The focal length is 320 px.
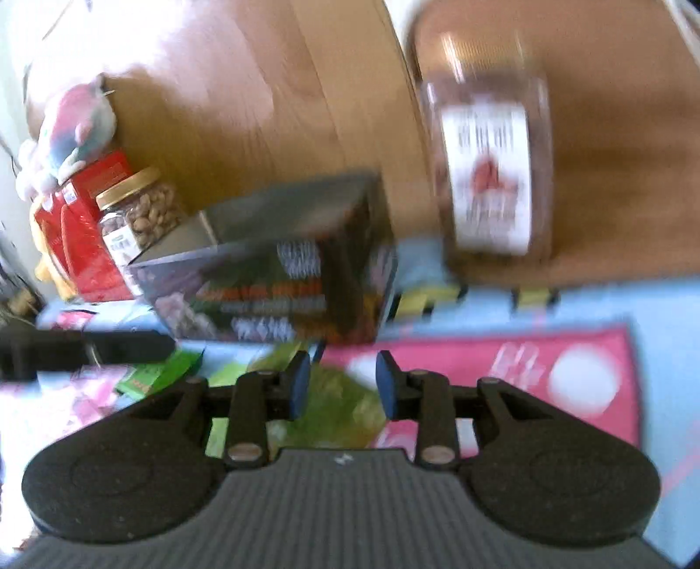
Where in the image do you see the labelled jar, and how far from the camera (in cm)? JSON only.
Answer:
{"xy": [488, 175], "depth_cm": 20.8}

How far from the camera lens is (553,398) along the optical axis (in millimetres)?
127

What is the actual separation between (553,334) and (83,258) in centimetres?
57.6

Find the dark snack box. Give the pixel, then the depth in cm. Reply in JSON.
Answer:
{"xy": [280, 268], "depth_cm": 19.7}

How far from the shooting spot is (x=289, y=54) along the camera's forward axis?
0.957ft

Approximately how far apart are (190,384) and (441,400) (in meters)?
0.070

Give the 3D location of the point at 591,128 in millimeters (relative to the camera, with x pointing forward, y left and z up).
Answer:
(226, -250, 150)

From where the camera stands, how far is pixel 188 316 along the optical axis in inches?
9.79

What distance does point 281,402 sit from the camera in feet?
0.290

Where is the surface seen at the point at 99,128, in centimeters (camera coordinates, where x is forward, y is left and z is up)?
(32.9, 34.1, 21.5)

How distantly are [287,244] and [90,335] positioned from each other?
0.140 m

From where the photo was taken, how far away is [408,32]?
9.61 inches

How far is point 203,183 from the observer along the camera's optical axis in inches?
16.89

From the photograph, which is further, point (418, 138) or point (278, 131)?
point (278, 131)

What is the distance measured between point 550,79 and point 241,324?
0.350 metres

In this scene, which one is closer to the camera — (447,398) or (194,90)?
(447,398)

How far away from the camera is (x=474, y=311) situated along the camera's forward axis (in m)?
0.198

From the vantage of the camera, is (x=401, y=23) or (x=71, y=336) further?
(x=401, y=23)

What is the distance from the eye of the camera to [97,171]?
328mm
